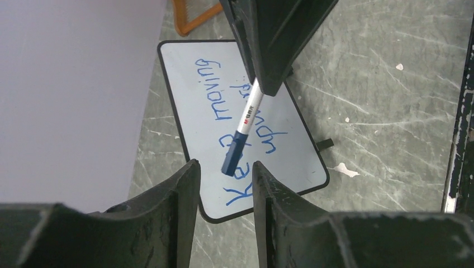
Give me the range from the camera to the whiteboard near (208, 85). 38.4 cm
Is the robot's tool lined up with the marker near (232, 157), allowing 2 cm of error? no
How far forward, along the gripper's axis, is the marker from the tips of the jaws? 2.9 cm
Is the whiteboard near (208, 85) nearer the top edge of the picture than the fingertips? yes
